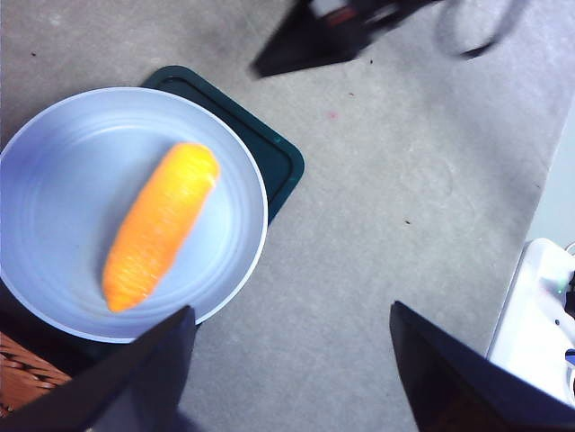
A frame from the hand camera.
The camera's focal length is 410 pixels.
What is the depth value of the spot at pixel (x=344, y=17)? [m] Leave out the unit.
0.225
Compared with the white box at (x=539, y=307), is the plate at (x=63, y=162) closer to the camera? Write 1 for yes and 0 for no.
1
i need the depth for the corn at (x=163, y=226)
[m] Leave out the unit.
0.306
